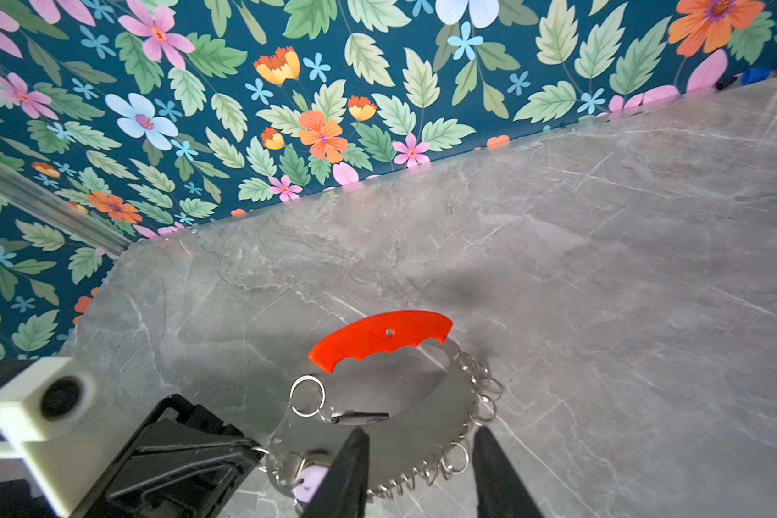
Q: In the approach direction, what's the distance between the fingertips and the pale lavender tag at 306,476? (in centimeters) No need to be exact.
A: 5 cm.
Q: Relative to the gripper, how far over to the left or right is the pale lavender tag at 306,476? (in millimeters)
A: 65 mm left.
